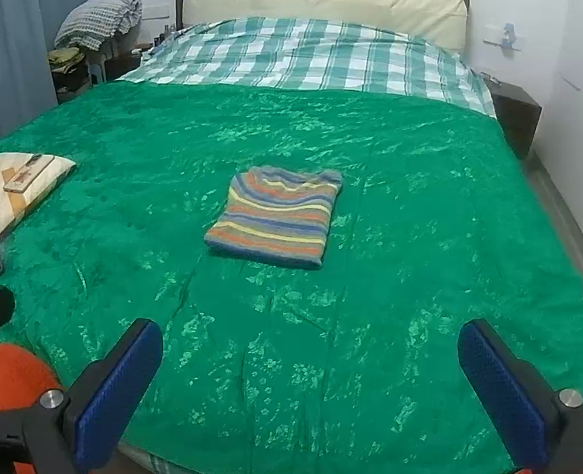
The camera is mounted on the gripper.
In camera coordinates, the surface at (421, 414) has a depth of 380 mm.
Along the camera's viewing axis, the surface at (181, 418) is 388 mm out.
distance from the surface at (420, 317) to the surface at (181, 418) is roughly 364 mm
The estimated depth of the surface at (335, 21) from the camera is 1599 mm.
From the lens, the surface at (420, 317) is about 494 mm away.
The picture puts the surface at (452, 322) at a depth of 481 mm.
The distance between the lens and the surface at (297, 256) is 578 mm.
